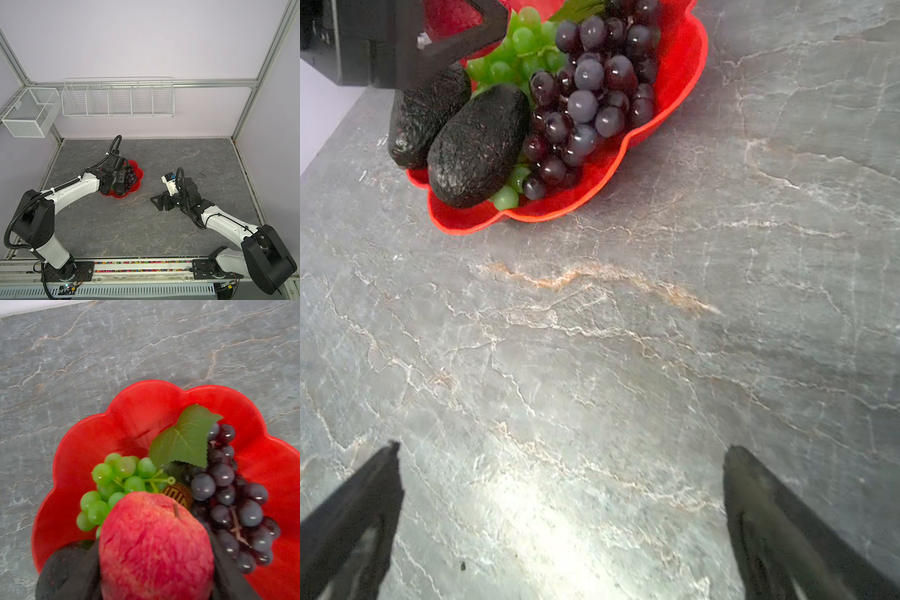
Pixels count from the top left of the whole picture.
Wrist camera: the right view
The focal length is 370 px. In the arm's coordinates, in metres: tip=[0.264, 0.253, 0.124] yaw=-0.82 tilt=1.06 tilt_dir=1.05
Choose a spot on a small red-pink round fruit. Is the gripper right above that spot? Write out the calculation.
Small red-pink round fruit: pixel (452, 6)
Where the gripper would land: (665, 473)
Offset right in the picture: about -0.056 m
Offset up in the picture: about 0.214 m
Picture right, in the arm's axes = (cos(yaw), sin(yaw)) = (cos(-0.82), sin(-0.82)) = (0.682, -0.731)
Picture up, in the arm's axes = (-sin(yaw), cos(yaw)) = (0.731, 0.682)
Move = offset right * picture right + offset up * picture up = -0.056 * (0.682, -0.731) + 0.214 * (0.731, 0.682) = (0.118, 0.187) m
New position = tip + move = (0.264, 0.253) + (0.118, 0.187) = (0.382, 0.440) m
Length of the move = sqrt(0.118^2 + 0.187^2) = 0.221 m
Lined up (within 0.02 m)? 0.221 >= 0.02, so no
